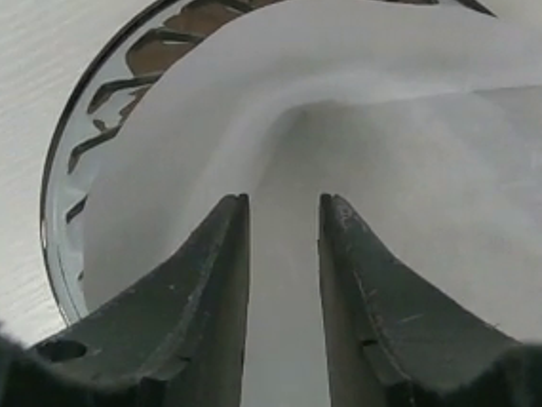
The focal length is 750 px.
1. From where this photo was taken, how far away is the point at (350, 286), in mm? Just the number.
98
2. What distance separates the point at (59, 0) from the camera, in mm? Just the number.
288
3. Give the depth of the point at (149, 369) relative to the camera. I need it in mm. Just the number.
69
4. How far away does the point at (35, 126) sit from the point where this was shot, in mm? Just the number.
305
5. Can you tell how far the point at (92, 18) is from the camera, in mm? Just the number.
290
6. Estimate the distance between the camera and the point at (42, 124). I need it in mm. Just the number.
304
